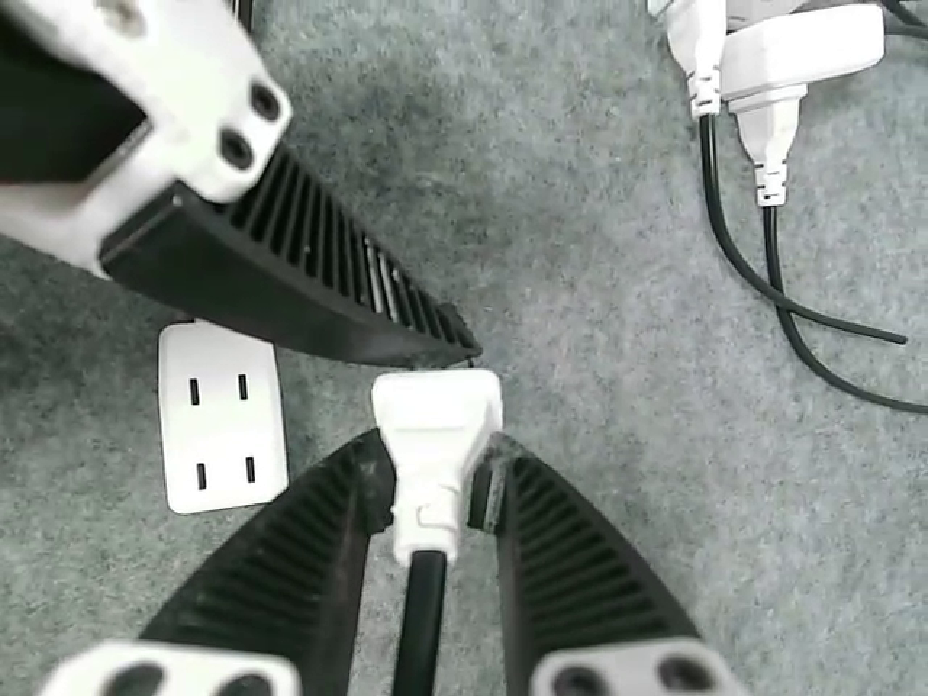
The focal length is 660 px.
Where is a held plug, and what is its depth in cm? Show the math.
Location: (434, 428)
Endpoints: (435, 370), (446, 554)
Size in the image = √((446 - 435)² + (554 - 370)²) = 184 px
Actual size ≈ 3.4 cm
Depth = focal length · actual size / size in the image = 660 · 3.4 / 184 = 12.2 cm
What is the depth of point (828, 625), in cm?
25.3
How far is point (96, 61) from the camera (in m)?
0.069
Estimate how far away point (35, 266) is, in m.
0.188
